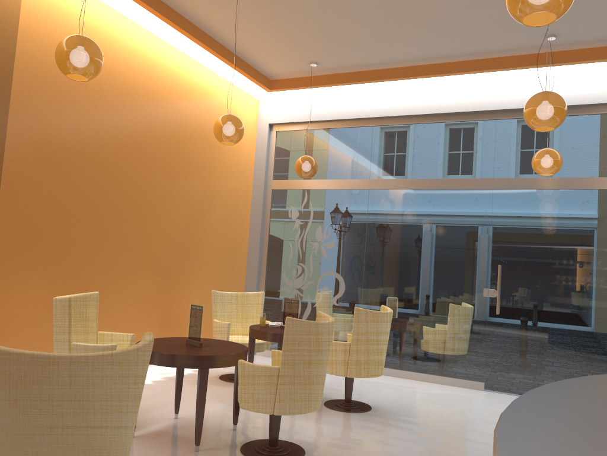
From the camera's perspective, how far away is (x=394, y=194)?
283 inches

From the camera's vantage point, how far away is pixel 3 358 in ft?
5.99

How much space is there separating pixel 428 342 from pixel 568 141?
301cm

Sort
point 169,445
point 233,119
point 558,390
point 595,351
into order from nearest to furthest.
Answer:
point 558,390, point 169,445, point 233,119, point 595,351

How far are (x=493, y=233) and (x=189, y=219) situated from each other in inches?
151

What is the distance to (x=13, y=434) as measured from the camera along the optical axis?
1845mm

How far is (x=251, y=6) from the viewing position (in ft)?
17.9

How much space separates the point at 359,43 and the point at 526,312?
12.4 feet

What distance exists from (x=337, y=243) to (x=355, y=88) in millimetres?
2174

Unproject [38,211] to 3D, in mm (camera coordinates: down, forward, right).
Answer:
(-147, 4729, -2381)

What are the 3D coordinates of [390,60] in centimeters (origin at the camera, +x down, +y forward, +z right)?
(-209, 659, 109)

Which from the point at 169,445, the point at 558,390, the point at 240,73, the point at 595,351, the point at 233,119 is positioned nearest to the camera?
the point at 558,390

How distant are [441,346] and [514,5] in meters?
5.16

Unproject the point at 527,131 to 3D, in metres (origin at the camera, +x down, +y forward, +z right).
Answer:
(-1.20, 6.54, 2.78)

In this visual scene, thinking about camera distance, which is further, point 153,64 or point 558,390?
point 153,64

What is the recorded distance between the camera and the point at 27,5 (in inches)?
180

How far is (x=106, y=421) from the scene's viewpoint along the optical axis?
202cm

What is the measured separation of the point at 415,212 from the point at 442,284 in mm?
1008

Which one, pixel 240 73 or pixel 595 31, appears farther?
pixel 240 73

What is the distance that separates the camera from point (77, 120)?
16.7ft

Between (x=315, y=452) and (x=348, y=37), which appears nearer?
(x=315, y=452)

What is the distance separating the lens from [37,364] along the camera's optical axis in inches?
72.9

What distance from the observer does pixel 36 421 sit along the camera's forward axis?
186 cm
